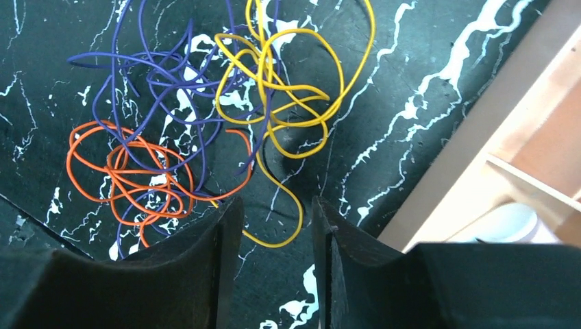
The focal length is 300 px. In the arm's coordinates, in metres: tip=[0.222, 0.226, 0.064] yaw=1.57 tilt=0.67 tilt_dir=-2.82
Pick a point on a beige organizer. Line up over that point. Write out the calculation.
Beige organizer: pixel (531, 116)
Spot straight below the gripper: (296, 175)
Offset right in the picture ~ 0.124 m
Offset up in the picture ~ 0.042 m
Picture right, in the arm's axes = (cos(yaw), sin(yaw)) = (cos(1.57), sin(1.57)) = (0.001, 1.000)
Picture up, in the arm's axes = (-sin(yaw), cos(yaw)) = (-1.000, 0.001)
Move = offset right * picture right + offset up * picture up = 0.124 * (0.001, 1.000) + 0.042 * (-1.000, 0.001) = (-0.042, 0.124) m
New position = tip + move = (0.222, 0.226) + (-0.042, 0.124) = (0.180, 0.350) m
Length of the move = sqrt((-0.042)**2 + 0.124**2) = 0.131 m
Already lined up (within 0.02 m)? 0.131 >= 0.02, so no
